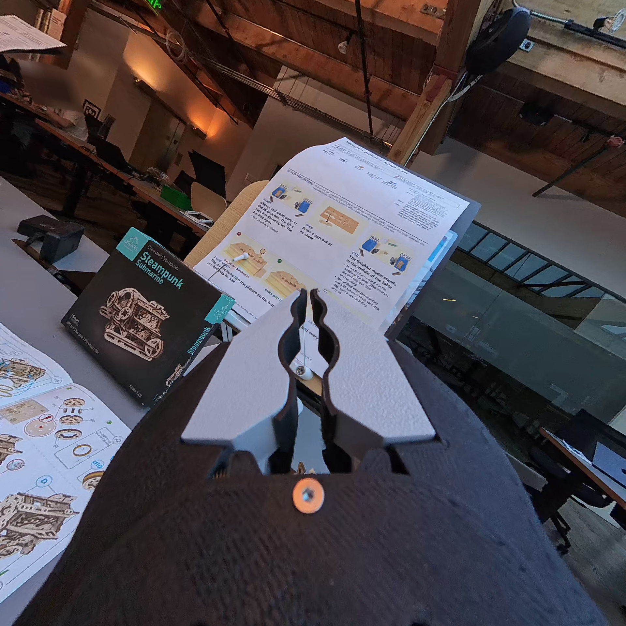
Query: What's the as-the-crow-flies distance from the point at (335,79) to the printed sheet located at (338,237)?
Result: My estimate is 4.76 meters.
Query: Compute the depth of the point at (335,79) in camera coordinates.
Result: 3.83 meters or so.
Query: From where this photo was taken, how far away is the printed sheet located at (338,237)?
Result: Estimated at 0.40 meters.
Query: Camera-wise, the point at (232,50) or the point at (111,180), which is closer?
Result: That's the point at (111,180).
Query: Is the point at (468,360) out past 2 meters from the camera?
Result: yep
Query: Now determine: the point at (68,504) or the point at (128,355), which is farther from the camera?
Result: The point at (128,355), by depth.
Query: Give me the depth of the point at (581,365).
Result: I'd say 3.34 meters.
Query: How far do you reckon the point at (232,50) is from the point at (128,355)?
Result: approx 6.78 meters
